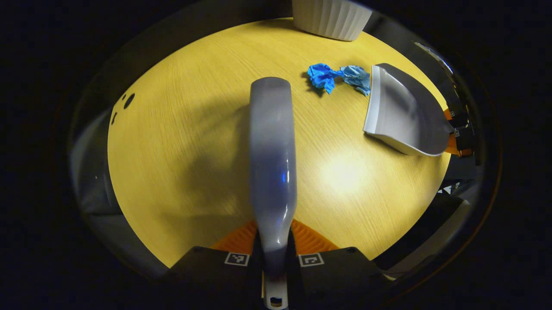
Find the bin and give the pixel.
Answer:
(330, 19)

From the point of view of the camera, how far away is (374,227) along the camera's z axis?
0.137 meters

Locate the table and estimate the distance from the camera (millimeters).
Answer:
(181, 137), 144 millimeters

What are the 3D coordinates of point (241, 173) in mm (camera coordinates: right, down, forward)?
(-37, 21, 141)

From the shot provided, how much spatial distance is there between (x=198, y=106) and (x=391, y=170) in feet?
0.970

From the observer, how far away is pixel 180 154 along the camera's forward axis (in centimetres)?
14.1

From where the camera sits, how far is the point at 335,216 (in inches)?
5.51

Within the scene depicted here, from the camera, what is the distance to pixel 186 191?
135 mm

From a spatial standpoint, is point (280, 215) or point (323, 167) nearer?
point (280, 215)

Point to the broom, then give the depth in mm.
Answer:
(271, 150), 94 mm

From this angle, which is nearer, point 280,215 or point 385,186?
point 280,215

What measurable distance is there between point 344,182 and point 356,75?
0.189 m

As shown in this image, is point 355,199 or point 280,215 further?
point 355,199

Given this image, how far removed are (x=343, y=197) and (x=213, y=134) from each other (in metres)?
0.177

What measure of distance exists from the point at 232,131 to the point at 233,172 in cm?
5.1

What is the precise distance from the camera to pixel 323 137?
0.156 meters

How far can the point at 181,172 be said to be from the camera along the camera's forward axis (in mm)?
138

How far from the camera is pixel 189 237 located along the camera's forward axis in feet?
0.412

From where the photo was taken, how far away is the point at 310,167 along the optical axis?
5.88 inches

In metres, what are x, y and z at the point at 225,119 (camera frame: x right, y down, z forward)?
(-0.060, -0.049, 0.149)

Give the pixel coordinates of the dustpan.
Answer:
(403, 116)
